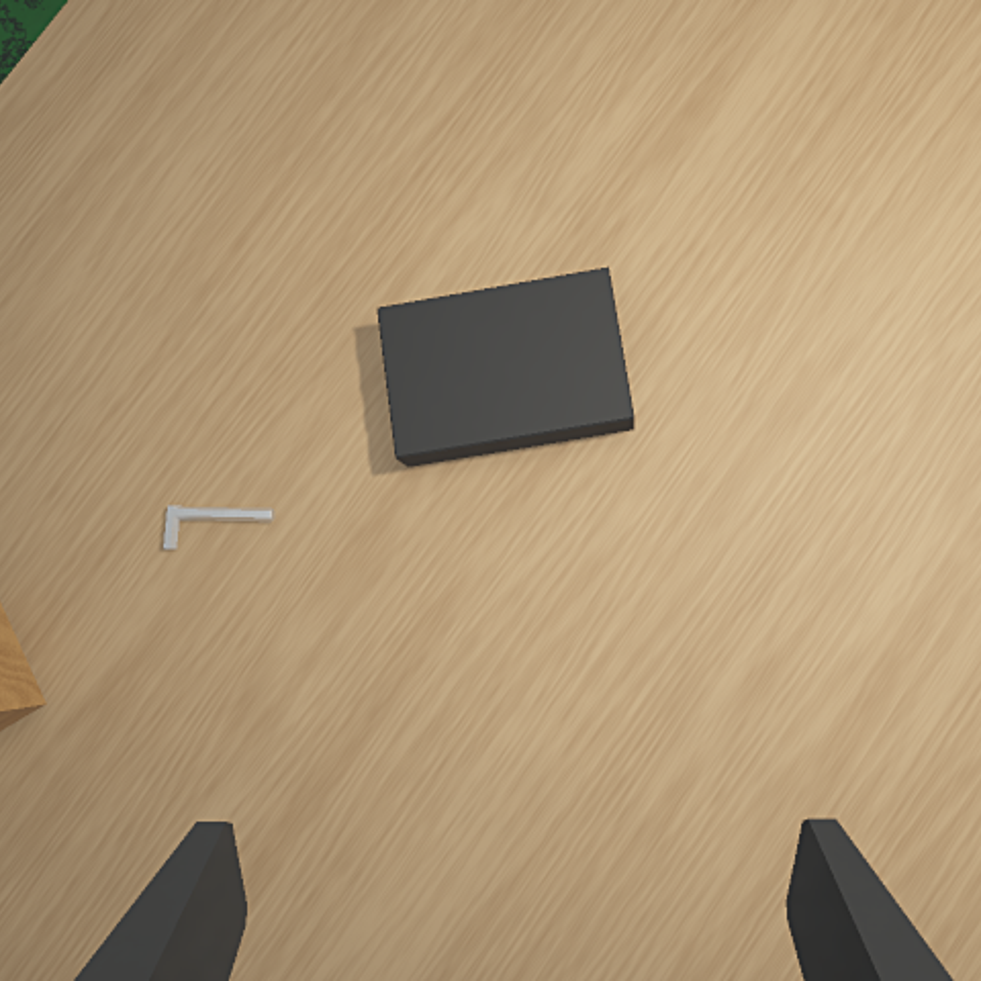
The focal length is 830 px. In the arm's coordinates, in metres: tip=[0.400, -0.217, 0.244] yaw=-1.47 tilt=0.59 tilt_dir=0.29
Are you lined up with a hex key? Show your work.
Hex key: pixel (209, 516)
Where the gripper would land: (594, 684)
Offset right in the image ≈ -0.156 m
Offset up in the image ≈ 0.064 m
Image right, in the arm's axes = (cos(yaw), sin(yaw)) = (cos(-1.47), sin(-1.47)) = (0.101, -0.995)
Image up, in the arm's axes = (-sin(yaw), cos(yaw)) = (0.995, 0.101)
Move = offset right × image right + offset up × image up = -0.156 × (0.101, -0.995) + 0.064 × (0.995, 0.101) = (0.048, 0.162) m
Goal = tip + move = (0.400, -0.217) + (0.048, 0.162) = (0.448, -0.055) m
Distance to move = √(0.048² + 0.162²) = 0.169 m
Lined up (within 0.02 m)? 0.169 ≥ 0.02, so no
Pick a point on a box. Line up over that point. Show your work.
Box: pixel (505, 368)
Where the gripper would land: (594, 684)
Offset right in the image ≈ -0.034 m
Offset up in the image ≈ 0.120 m
Image right, in the arm's axes = (cos(yaw), sin(yaw)) = (cos(-1.47), sin(-1.47)) = (0.101, -0.995)
Image up, in the arm's axes = (-sin(yaw), cos(yaw)) = (0.995, 0.101)
Move = offset right × image right + offset up × image up = -0.034 × (0.101, -0.995) + 0.120 × (0.995, 0.101) = (0.116, 0.046) m
Goal = tip + move = (0.400, -0.217) + (0.116, 0.046) = (0.516, -0.171) m
Distance to move = √(0.116² + 0.046²) = 0.125 m
Already lined up (within 0.02 m)? 0.125 ≥ 0.02, so no
